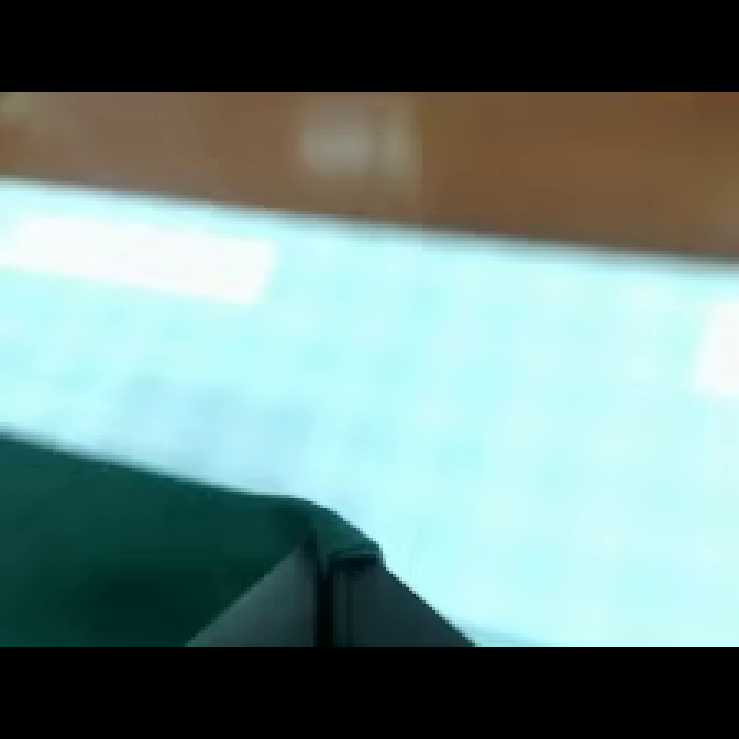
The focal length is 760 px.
the point at (387, 595) depth: 15.3 cm
